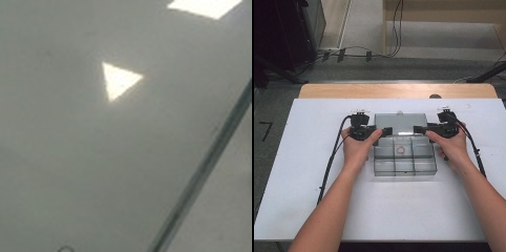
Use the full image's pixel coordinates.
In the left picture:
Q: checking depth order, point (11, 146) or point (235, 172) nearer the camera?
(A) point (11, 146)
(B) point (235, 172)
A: B
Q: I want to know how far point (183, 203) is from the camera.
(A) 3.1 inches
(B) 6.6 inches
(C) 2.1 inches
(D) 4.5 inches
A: D
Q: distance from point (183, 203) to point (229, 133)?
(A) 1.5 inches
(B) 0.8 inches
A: B
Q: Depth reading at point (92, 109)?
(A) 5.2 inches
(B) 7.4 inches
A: A
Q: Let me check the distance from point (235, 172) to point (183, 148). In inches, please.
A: 0.5 inches.
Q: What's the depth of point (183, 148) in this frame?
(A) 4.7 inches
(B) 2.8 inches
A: A
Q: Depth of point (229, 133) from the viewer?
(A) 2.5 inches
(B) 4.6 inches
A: B
